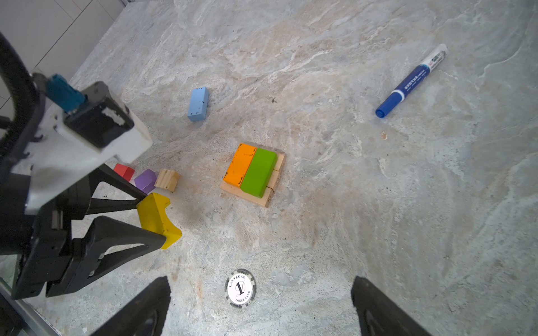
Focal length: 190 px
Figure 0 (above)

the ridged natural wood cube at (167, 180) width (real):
3.4 cm.
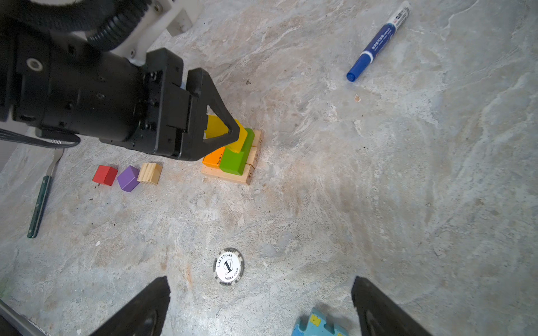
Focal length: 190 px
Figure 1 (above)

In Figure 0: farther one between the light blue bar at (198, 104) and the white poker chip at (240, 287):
The light blue bar.
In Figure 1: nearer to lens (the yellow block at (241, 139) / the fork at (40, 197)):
The yellow block.
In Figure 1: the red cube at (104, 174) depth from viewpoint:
33.2 cm.
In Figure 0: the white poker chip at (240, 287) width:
3.9 cm.
